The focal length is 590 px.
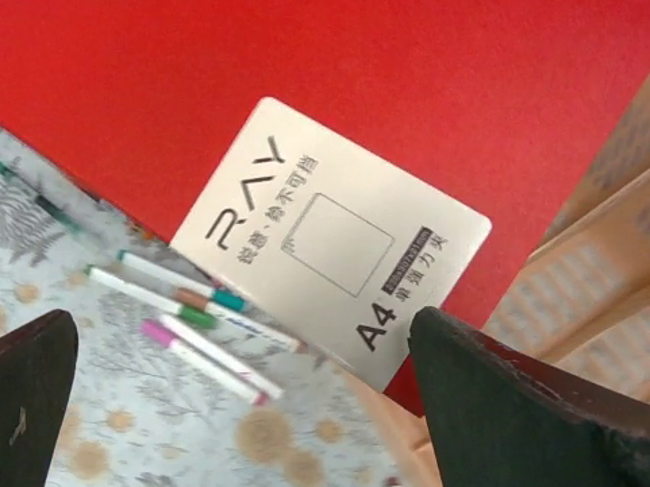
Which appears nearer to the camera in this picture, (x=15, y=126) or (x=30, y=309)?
(x=15, y=126)

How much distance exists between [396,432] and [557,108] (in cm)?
39.0

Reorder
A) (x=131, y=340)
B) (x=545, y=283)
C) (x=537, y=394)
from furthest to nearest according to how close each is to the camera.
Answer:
(x=545, y=283)
(x=131, y=340)
(x=537, y=394)

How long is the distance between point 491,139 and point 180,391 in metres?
0.38

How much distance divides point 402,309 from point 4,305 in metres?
0.43

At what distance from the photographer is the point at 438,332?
0.13 metres

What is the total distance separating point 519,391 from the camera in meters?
0.09

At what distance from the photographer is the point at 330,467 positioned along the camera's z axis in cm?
48.2

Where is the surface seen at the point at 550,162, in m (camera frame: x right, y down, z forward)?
(0.059, -0.022, 0.165)

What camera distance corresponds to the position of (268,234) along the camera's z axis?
0.568ft

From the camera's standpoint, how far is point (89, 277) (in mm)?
496

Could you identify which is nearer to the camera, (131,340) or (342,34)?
(342,34)

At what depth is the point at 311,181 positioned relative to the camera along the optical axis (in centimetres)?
17.3

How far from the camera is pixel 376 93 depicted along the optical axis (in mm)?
176

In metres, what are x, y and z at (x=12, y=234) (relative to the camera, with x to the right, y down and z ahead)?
(-0.284, -0.009, 0.499)

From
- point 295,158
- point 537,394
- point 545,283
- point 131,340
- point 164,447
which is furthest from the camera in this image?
point 545,283

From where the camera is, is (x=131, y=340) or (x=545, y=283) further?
(x=545, y=283)

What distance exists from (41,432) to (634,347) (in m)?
0.60

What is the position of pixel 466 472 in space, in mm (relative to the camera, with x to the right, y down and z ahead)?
(27, 44, 116)

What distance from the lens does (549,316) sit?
1.956ft

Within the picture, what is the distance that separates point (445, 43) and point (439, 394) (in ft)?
0.33

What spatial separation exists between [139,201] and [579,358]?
50.9 cm

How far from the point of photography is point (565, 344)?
58.1 cm
